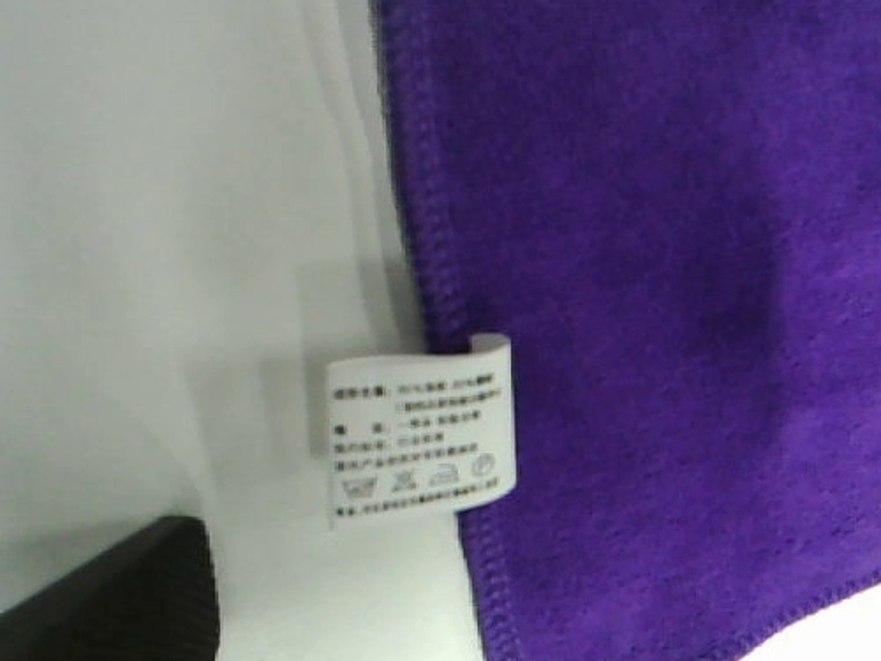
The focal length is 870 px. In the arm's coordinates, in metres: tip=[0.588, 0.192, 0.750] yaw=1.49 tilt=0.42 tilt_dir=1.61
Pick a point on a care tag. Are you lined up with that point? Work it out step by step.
Care tag: at (420, 432)
Spot straight below the gripper: (503, 508)
Gap right in the picture: about -0.016 m
Gap up in the picture: about 0.020 m
Picture right, in the arm's axes = (cos(yaw), sin(yaw)) = (cos(1.49), sin(1.49)) = (0.081, 0.997)
Picture up, in the arm's axes = (-sin(yaw), cos(yaw)) = (-0.997, 0.081)
Move = gap right * picture right + gap up * picture up = -0.016 * (0.081, 0.997) + 0.020 * (-0.997, 0.081) = (-0.021, -0.014) m
New position = tip + move = (0.588, 0.192) + (-0.021, -0.014) = (0.567, 0.178) m
Length of the move = sqrt((-0.021)^2 + (-0.014)^2) = 0.025 m
Lined up (within 0.02 m)? 0.025 >= 0.02, so no
